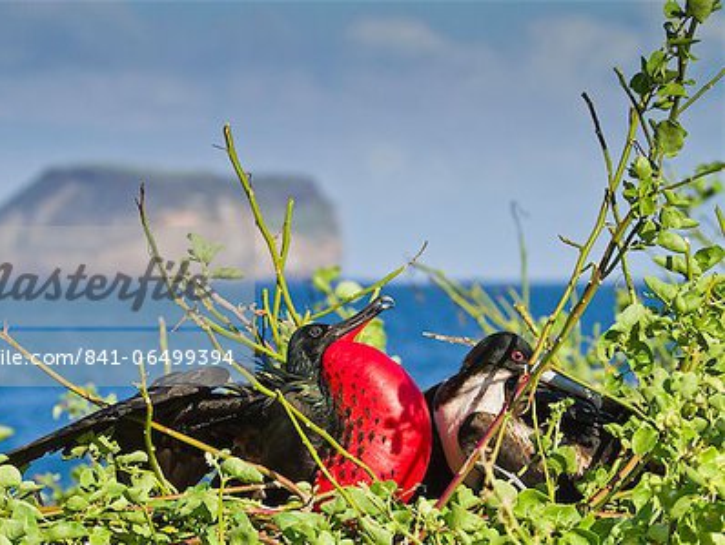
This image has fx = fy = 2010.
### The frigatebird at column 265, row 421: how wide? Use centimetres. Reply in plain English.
The frigatebird at column 265, row 421 is roughly 22.0 centimetres across.

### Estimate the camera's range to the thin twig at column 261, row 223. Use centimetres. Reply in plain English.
The thin twig at column 261, row 223 appears at a camera distance of 313.0 centimetres.

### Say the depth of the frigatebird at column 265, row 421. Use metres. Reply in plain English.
Looking through the camera, the frigatebird at column 265, row 421 is about 3.221 metres away.

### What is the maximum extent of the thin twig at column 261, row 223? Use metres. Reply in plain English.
The longest measurement of the thin twig at column 261, row 223 is around 0.324 metres.

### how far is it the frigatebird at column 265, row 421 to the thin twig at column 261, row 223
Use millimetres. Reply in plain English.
The distance from the frigatebird at column 265, row 421 to the thin twig at column 261, row 223 is 329 millimetres.

